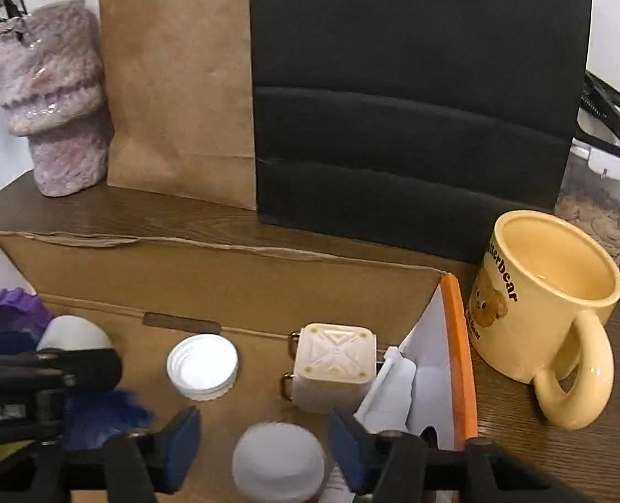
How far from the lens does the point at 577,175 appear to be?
0.279 metres

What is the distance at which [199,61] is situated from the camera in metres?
0.350

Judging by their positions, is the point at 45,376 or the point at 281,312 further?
the point at 281,312

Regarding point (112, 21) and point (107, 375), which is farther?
point (112, 21)

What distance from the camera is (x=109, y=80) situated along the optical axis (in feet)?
1.341

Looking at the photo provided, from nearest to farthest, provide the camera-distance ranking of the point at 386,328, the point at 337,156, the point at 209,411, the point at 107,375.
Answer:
the point at 107,375, the point at 209,411, the point at 386,328, the point at 337,156

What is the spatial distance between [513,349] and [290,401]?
141 millimetres

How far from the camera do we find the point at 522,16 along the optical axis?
0.224m

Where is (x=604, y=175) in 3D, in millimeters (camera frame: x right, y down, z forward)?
(234, -70, 263)

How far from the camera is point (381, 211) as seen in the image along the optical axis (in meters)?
0.343

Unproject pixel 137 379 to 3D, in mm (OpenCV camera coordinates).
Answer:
(-107, 78, 231)

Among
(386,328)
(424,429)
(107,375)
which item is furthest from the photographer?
(386,328)

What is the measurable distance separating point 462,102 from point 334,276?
16.7cm

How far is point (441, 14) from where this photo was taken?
245mm

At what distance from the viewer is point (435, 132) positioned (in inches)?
11.59

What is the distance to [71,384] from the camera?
0.402 feet

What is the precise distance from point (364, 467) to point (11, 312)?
0.244m

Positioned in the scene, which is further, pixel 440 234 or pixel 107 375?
pixel 440 234

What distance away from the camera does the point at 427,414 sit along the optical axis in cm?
17.6

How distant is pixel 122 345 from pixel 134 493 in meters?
0.217

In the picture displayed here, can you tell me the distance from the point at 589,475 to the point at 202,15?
1.512 ft

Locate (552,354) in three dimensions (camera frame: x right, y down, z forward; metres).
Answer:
(0.145, 0.054, 0.208)

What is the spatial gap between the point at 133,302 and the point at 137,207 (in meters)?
0.176
